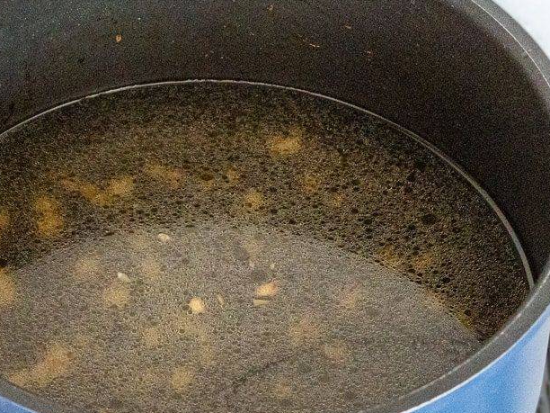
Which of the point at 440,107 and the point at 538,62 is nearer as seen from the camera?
the point at 538,62

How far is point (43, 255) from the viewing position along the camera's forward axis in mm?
763

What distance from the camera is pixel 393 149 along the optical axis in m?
0.83

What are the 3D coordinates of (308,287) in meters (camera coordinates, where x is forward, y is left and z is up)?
(0.76, -0.02, -0.05)

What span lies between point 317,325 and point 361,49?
7.1 inches

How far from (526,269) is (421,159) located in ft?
0.35

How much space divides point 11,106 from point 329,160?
20 centimetres

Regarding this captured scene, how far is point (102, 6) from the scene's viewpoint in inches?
30.4

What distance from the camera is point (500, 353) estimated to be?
531 mm

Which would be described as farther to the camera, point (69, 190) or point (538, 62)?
point (69, 190)

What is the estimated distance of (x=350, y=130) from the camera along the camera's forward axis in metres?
0.84

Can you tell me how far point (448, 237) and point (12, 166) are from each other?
0.90 feet

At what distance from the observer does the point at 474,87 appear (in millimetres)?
745

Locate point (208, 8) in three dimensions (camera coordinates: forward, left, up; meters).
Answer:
(0.80, 0.04, 0.12)

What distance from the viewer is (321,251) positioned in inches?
30.5

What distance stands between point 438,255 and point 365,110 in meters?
0.12

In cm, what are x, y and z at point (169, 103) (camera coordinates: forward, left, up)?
(85, 7, 7)

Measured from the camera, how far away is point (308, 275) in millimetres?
762

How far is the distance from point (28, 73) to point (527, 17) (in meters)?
0.35

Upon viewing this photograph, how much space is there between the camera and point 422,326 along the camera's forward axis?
74 cm
